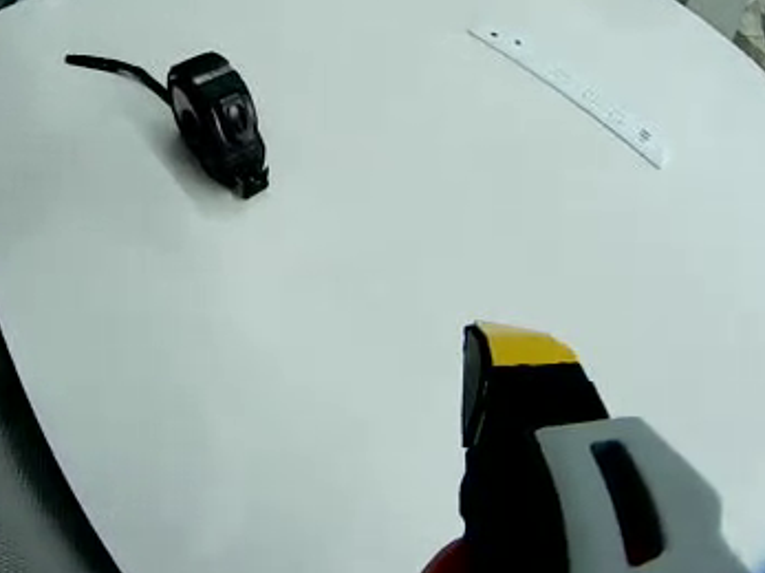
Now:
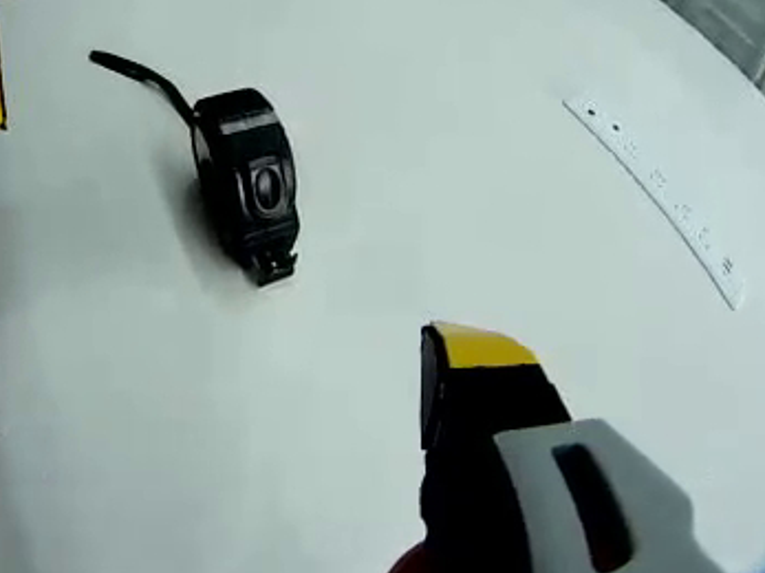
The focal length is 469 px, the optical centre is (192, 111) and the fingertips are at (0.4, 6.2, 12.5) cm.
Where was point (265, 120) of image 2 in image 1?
[225, 69]
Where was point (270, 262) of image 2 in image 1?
[249, 178]
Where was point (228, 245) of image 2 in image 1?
[213, 171]
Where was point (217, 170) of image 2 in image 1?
[196, 115]
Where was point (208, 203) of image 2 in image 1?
[191, 147]
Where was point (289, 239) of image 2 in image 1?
[260, 158]
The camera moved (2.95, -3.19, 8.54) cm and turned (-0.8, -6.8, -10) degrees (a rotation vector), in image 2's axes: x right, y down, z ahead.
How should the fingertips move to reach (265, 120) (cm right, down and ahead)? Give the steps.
Same point in image 1: (225, 69)
Lens distortion: small
Corrected for the turn = (225, 69) rotated by (0.8, 6.8, 10) degrees = (289, 73)
Shift in y = 73 - 120 = -47 px
Pixels from centre = 73 - 111 = -38 px
Depth = (focal length * move down - pixels from centre * move ahead) / shift = (469 * (-3.19) - (-38) * 8.54) / (-47) = (-1496.11 - (-324.52)) / (-47) = -1171.59 / (-47) = 24.9 cm
Right of the camera = (x - centre x) * depth / focal length = (265 - 192) * 24.9 / 469 = 3.9 cm
Down from the camera = (y - centre y) * depth / focal length = (120 - 111) * 24.9 / 469 = 0.5 cm
From the fingertips = (right, down, depth) - fingertips = (3.9, 0.5, 24.9) - (0.4, 6.2, 12.5) = (3.5, -5.7, 12.4) cm
Would closing now pinch that exact spot? no
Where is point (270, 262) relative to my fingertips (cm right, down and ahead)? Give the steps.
Same point in image 1: (249, 178)
Lens distortion: too large to triangulate
Depth: about 25.8 cm
Right of the camera: about 4.5 cm
Down from the camera: about 8.8 cm
From the fingertips = (right, down, depth) - fingertips = (4.5, 8.8, 25.8) - (0.4, 6.2, 12.5) = (4.1, 2.6, 13.3) cm
Would closing now pinch that exact spot? no
